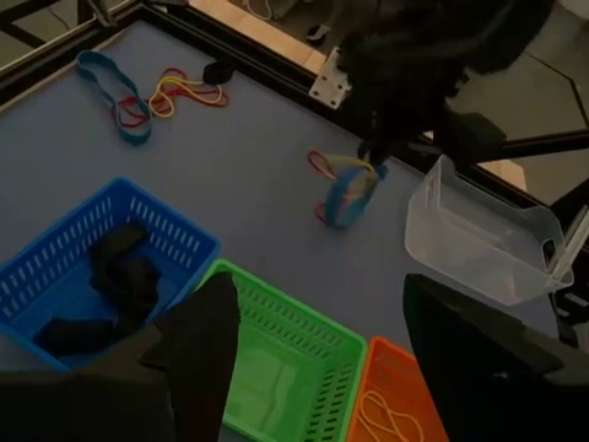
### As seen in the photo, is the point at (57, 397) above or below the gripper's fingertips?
below

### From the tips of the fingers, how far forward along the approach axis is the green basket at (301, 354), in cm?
21.5

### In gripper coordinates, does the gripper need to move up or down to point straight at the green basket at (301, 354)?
down

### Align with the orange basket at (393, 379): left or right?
right

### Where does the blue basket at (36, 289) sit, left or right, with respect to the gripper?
left

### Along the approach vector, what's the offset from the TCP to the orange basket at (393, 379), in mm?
206

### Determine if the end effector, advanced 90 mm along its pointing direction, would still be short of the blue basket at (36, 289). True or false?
true

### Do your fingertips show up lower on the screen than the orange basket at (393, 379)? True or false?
false

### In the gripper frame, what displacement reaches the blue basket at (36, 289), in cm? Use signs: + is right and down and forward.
-21.3, 10.1, 18.2

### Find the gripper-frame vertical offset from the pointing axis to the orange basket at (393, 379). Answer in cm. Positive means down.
21.0

